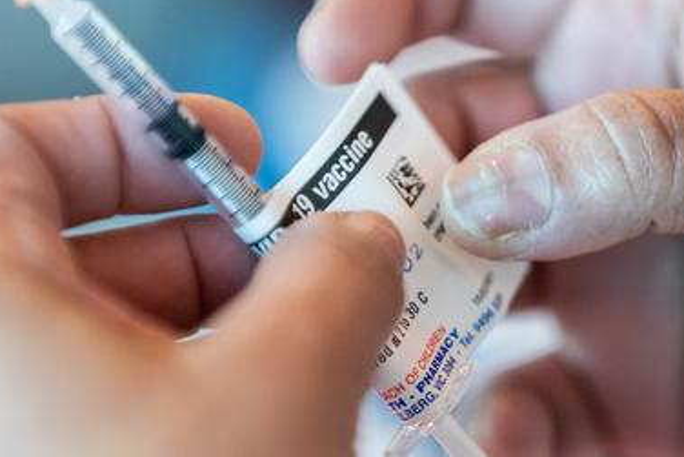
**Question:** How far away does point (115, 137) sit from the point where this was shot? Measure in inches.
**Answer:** 10.0

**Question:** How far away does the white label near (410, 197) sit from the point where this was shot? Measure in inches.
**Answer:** 10.1

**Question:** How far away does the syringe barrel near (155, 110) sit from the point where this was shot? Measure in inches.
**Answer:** 9.6

